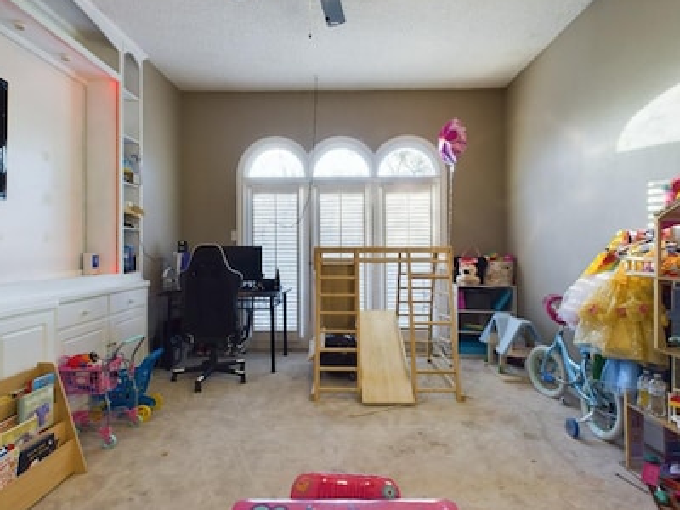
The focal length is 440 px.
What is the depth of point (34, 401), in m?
2.195
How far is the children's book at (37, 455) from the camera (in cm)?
208.2
